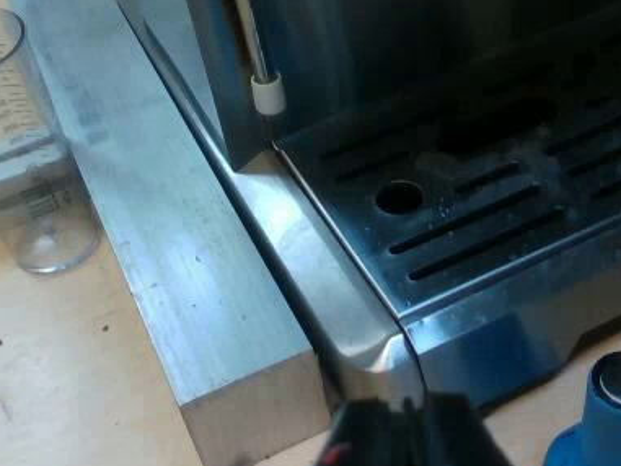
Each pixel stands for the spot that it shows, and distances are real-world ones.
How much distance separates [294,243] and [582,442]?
0.438ft

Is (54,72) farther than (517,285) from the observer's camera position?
Yes

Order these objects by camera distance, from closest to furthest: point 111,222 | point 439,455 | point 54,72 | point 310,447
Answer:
point 439,455 < point 310,447 < point 111,222 < point 54,72

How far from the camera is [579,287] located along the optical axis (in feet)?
1.169

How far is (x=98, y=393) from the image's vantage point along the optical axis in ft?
1.374

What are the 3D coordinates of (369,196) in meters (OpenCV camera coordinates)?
(0.023, -0.015, 0.394)

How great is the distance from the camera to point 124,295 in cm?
45.7

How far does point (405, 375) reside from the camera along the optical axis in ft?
1.128

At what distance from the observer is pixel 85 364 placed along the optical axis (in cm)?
43.2

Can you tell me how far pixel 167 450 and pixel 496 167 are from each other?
0.173 meters

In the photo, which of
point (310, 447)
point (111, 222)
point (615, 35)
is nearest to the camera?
point (310, 447)

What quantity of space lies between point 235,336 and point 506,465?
27.0cm

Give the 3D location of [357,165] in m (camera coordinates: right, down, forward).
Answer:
(0.020, -0.028, 0.408)

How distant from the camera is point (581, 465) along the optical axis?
0.333 meters

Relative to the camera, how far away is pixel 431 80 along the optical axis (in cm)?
43.6

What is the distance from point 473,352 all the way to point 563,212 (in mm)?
68

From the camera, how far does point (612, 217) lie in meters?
0.367

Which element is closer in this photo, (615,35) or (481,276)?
(481,276)

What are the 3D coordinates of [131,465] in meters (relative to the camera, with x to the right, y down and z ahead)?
(-0.070, 0.091, 0.391)

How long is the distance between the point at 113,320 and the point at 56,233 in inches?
1.92

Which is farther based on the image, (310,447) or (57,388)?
(57,388)

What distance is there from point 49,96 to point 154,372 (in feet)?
0.416

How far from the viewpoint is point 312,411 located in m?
0.377
